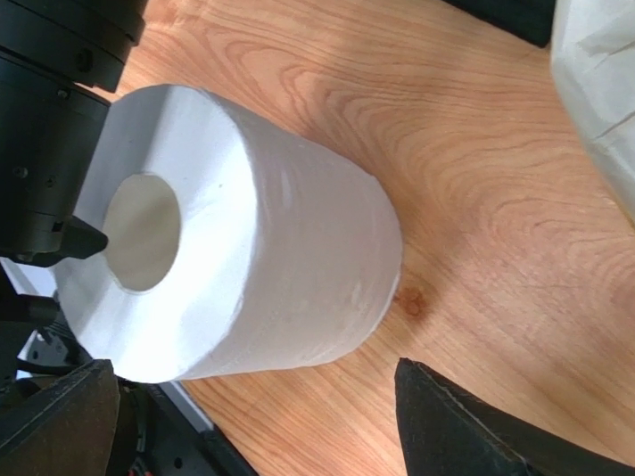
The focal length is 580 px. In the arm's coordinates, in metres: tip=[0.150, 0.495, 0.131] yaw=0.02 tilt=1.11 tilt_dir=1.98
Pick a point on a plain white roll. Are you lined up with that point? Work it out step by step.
Plain white roll: pixel (241, 280)
Going straight down, the gripper lands at: (420, 371)
Error right in the image ≈ -0.011 m
Error up in the image ≈ 0.027 m
Image right, in the arm's axes = (cos(yaw), sin(yaw)) = (cos(0.02), sin(0.02)) = (1.000, 0.020)
Image up, in the arm's axes = (-sin(yaw), cos(yaw)) = (-0.020, 1.000)
Move = error right × image right + error up × image up = -0.011 × (1.000, 0.020) + 0.027 × (-0.020, 1.000) = (-0.012, 0.027) m
Goal = tip + move = (0.150, 0.495) + (-0.012, 0.027) = (0.138, 0.522) m
Length of the move = √((-0.012)² + 0.027²) = 0.030 m
Lined up (within 0.02 m)? 0.030 ≥ 0.02, so no
